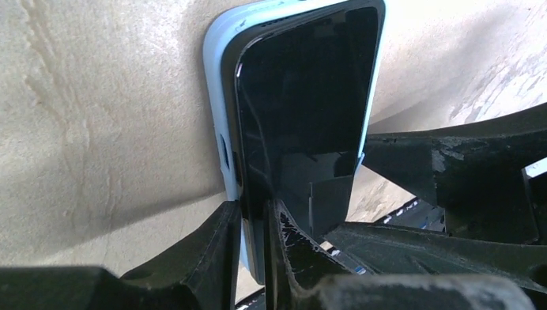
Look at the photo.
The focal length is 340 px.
Q: If I'm looking through this camera, how far away is the spot at pixel 154,17?
A: 9.4 centimetres
Q: Which object lies further away from the lens, the spot at pixel 272,122 or the spot at pixel 439,122?
A: the spot at pixel 439,122
Q: Depth to the spot at pixel 31,111, please.
A: 8.9 centimetres
